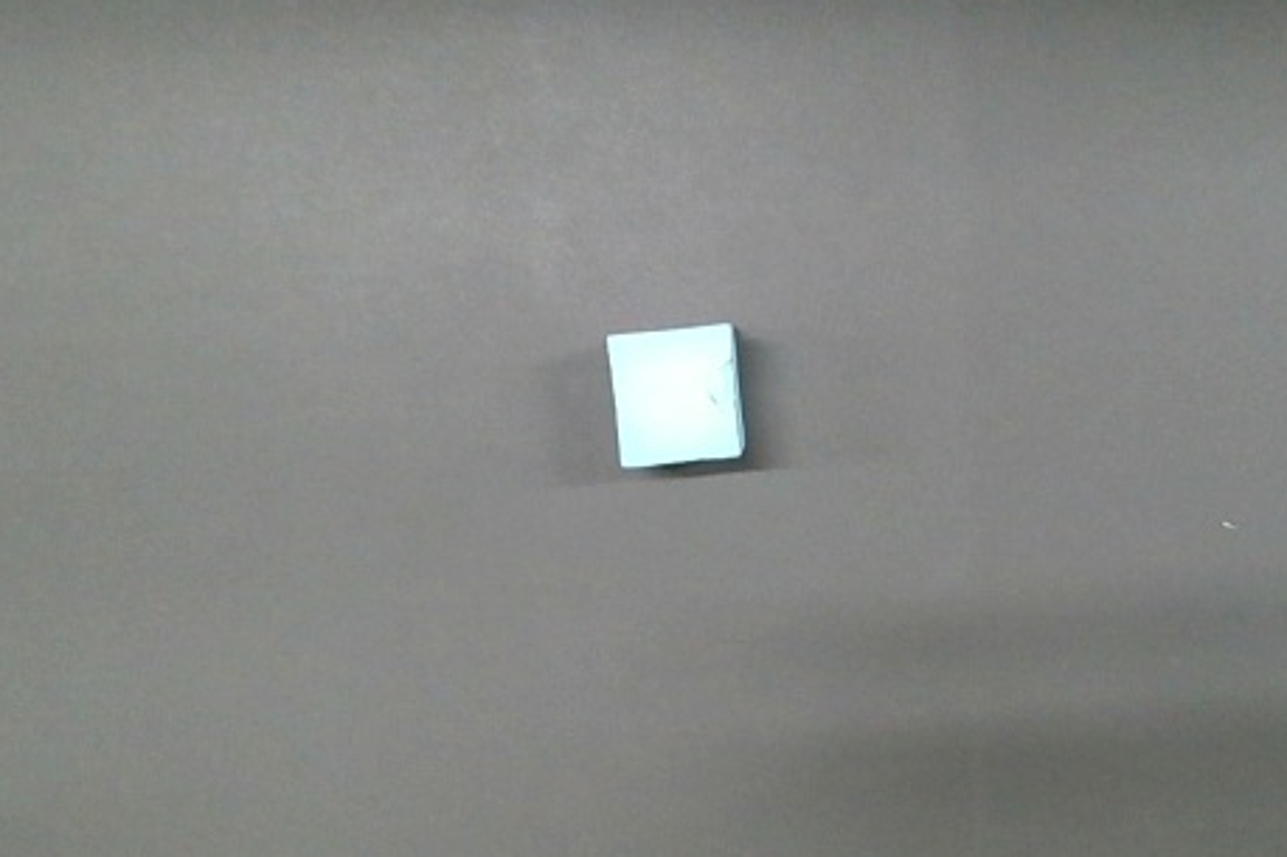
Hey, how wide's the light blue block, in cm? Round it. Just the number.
6
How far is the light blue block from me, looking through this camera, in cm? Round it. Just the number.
51
